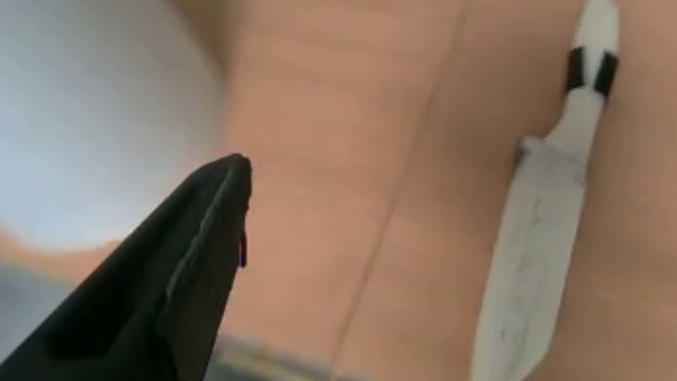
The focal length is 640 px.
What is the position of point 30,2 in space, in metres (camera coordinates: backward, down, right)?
(-0.273, -0.075, -0.120)

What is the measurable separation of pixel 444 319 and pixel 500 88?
0.148m

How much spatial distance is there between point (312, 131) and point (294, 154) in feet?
0.060

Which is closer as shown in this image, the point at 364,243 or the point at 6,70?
the point at 6,70

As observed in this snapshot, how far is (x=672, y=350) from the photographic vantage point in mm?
308

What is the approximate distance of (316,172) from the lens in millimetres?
386

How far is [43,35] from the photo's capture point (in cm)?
28.3

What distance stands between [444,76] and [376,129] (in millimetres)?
55

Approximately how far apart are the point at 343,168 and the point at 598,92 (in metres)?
0.157

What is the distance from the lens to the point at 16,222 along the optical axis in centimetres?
36.7

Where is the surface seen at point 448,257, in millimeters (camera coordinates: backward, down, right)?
(-350, 37, 61)

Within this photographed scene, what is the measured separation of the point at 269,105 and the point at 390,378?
7.24 inches

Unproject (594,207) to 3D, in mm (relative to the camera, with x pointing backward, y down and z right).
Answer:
(-343, 9, 145)

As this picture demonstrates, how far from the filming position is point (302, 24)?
1.419 feet

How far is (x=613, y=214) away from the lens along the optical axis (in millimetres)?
340

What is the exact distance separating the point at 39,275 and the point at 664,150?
36.7 centimetres

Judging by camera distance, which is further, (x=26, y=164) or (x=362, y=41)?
(x=362, y=41)

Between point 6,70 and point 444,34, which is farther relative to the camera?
point 444,34

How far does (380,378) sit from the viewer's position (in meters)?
0.333

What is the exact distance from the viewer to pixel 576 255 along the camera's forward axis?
336mm

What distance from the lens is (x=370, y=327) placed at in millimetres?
344
